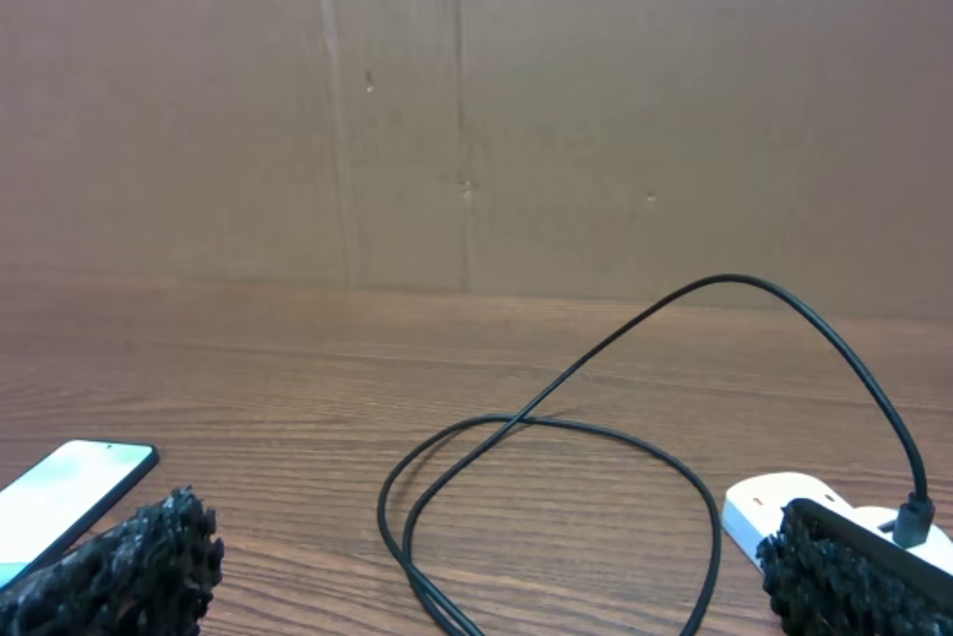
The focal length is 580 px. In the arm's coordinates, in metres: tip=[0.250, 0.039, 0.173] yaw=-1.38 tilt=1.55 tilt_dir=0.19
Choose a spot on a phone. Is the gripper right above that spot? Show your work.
Phone: at (15, 536)
Spot straight below the gripper: below the picture
Error right in the picture ≈ -0.290 m
Error up in the picture ≈ 0.173 m
Picture right, in the arm's axes = (cos(yaw), sin(yaw)) = (cos(-1.38), sin(-1.38)) = (0.190, -0.982)
Picture up, in the arm's axes = (-sin(yaw), cos(yaw)) = (0.982, 0.190)
Move = error right * picture right + error up * picture up = -0.290 * (0.190, -0.982) + 0.173 * (0.982, 0.190) = (0.115, 0.318) m
Goal = tip + move = (0.250, 0.039) + (0.115, 0.318) = (0.365, 0.357) m
Distance to move = sqrt(0.115^2 + 0.318^2) = 0.338 m
Lined up (within 0.02 m)? 0.338 >= 0.02, so no
